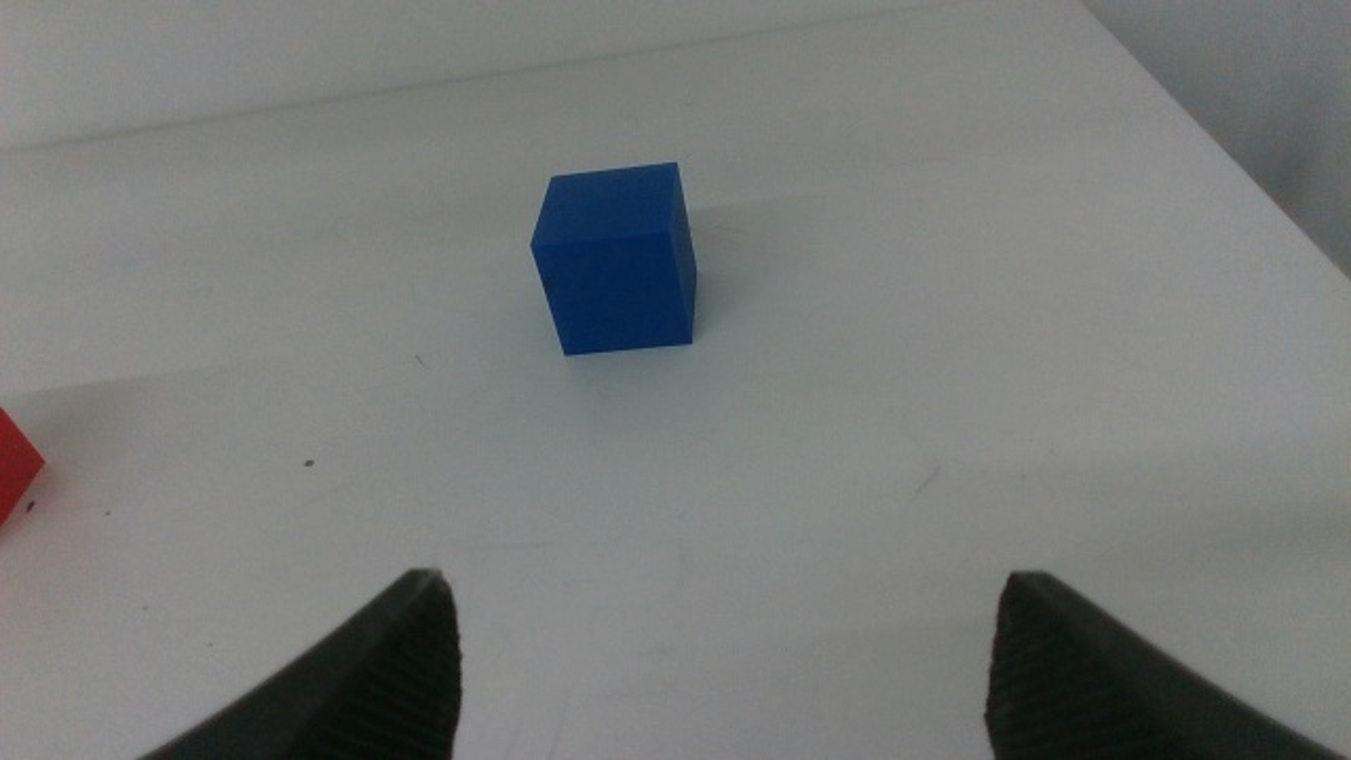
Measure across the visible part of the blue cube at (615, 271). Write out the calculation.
Real size ≈ 6.9 cm
Edges: (604, 172), (624, 349)
Size in the image = sqrt((624 - 604)^2 + (349 - 172)^2) = 178 px
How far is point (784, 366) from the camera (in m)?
0.34
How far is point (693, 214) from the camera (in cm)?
43.7
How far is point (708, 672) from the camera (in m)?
0.25
